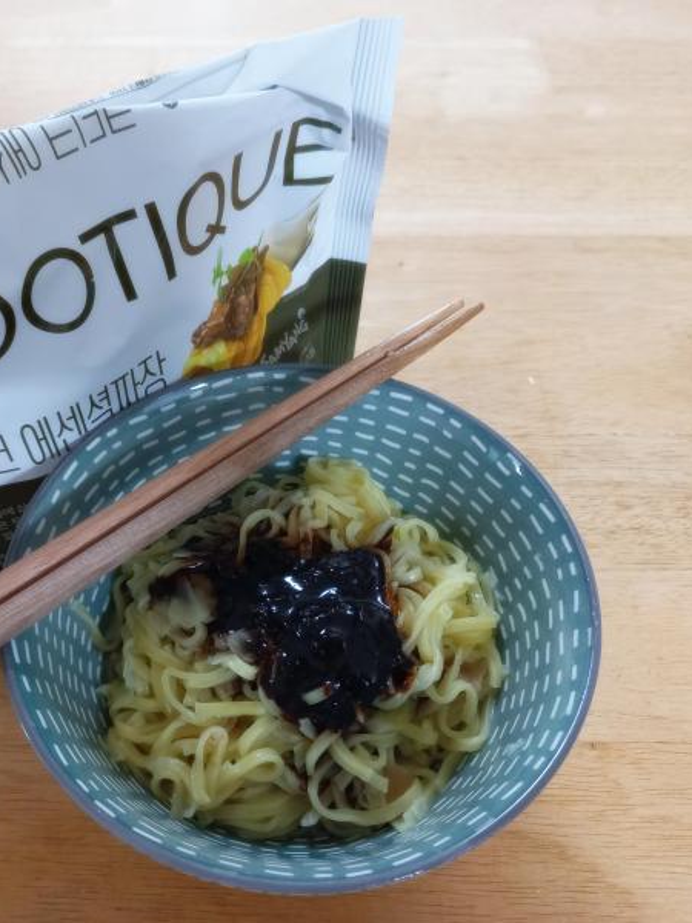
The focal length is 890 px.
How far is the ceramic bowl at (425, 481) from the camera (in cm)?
26.1
